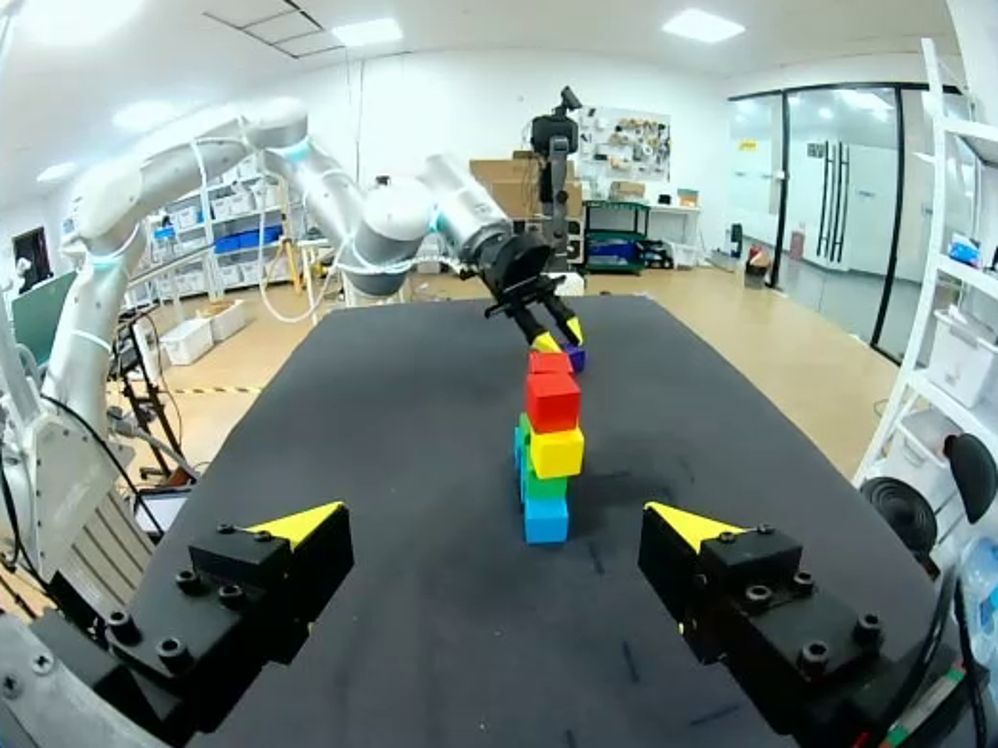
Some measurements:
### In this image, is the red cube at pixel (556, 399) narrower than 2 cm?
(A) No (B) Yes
(A) No

